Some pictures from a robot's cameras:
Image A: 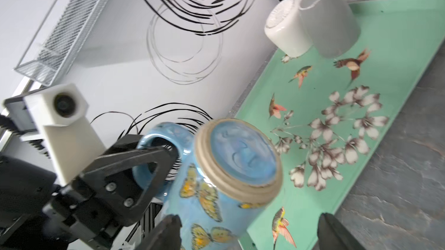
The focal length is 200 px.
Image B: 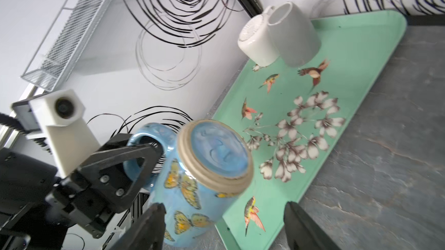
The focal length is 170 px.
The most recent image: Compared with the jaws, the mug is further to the right in the image.
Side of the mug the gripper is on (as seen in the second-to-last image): left
